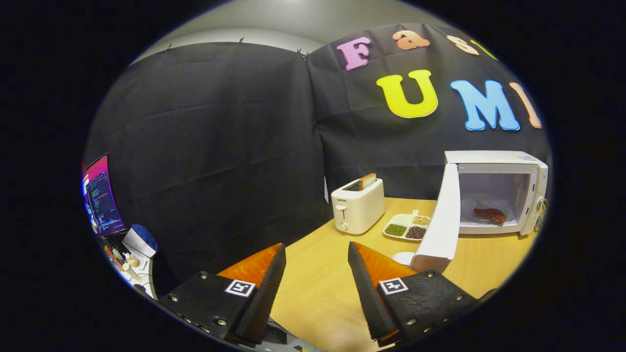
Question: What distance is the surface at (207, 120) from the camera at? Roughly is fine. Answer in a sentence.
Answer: That's 524 mm.

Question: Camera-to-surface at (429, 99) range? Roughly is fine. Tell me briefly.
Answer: Depth: 513 mm.

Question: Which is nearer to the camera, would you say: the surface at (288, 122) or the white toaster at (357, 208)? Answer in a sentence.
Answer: The white toaster at (357, 208) is the nearer one.

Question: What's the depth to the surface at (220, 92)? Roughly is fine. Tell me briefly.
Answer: 535 mm, roughly.

